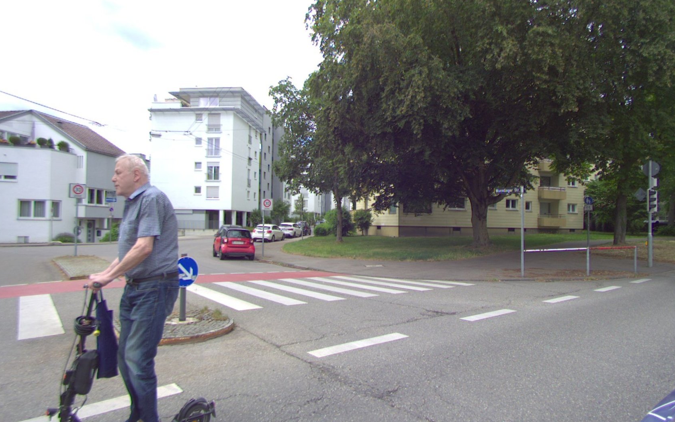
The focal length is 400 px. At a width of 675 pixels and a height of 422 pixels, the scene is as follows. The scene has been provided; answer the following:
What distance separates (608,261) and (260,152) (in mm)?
49552

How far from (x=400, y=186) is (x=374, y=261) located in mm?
5610

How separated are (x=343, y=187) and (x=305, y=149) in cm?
370

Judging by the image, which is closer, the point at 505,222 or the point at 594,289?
the point at 594,289

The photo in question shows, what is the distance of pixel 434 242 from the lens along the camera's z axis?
2570 cm

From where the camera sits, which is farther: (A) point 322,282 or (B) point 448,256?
(B) point 448,256

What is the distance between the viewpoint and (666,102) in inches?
669

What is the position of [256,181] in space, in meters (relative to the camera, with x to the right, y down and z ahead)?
(-11.64, -4.03, 57.24)

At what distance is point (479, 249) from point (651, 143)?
952cm

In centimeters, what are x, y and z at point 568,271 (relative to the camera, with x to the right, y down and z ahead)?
(836, 211, 1435)

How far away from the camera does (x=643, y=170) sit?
2059 cm

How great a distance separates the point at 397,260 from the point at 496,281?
6.03m

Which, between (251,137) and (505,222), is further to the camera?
(251,137)

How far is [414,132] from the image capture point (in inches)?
649

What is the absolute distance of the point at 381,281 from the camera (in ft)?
38.0

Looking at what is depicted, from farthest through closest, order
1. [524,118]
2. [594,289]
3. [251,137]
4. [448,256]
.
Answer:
[251,137]
[448,256]
[524,118]
[594,289]

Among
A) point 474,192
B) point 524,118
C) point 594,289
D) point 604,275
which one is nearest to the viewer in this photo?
point 594,289

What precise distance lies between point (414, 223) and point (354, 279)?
2129 cm

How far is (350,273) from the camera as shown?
13.9 metres

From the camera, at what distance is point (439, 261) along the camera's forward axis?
16.9 m

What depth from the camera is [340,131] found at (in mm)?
17549

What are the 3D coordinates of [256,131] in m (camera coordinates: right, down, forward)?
(-11.58, -10.92, 57.29)

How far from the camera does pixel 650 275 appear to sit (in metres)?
13.4
